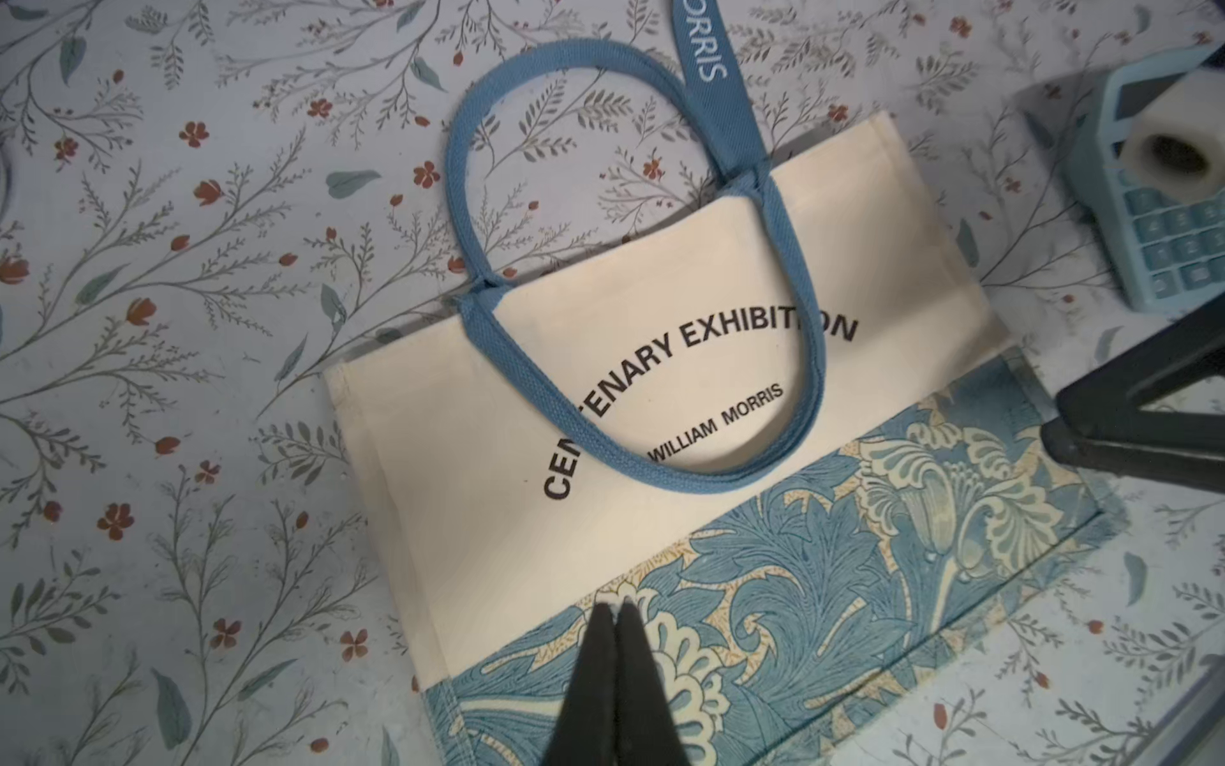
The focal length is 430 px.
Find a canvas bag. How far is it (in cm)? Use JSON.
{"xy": [508, 522], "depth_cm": 22.9}
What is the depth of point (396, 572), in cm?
22.1
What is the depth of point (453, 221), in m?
0.251
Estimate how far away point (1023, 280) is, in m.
0.279
